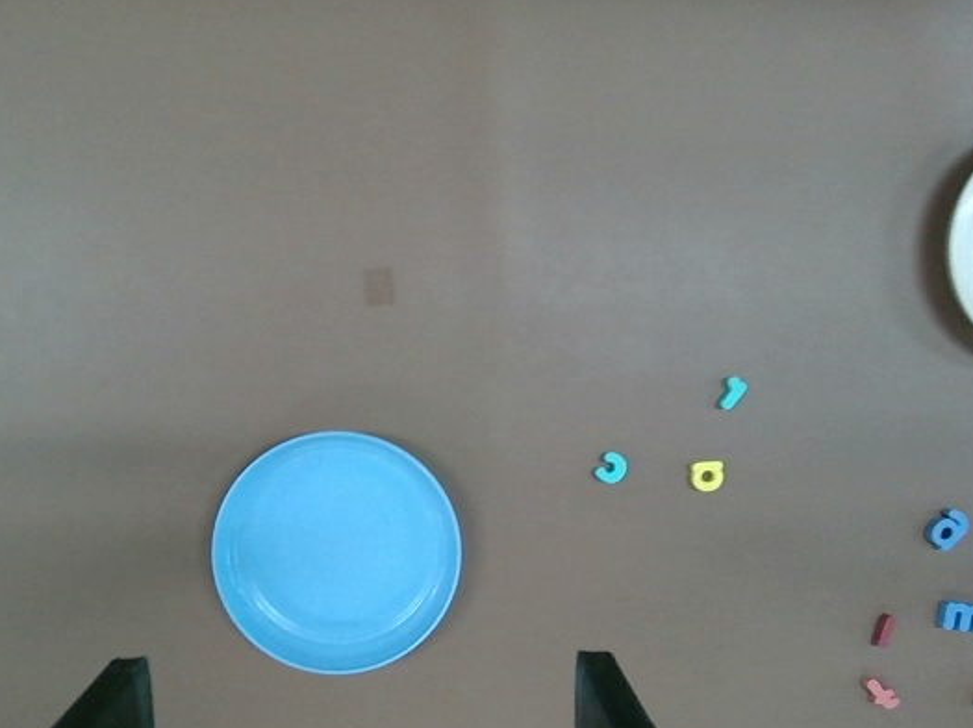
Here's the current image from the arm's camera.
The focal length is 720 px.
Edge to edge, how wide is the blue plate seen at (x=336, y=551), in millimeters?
The estimated width of the blue plate seen at (x=336, y=551) is 197 mm.
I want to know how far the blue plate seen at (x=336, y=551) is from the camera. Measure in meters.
Looking through the camera, the blue plate seen at (x=336, y=551) is about 0.589 m away.
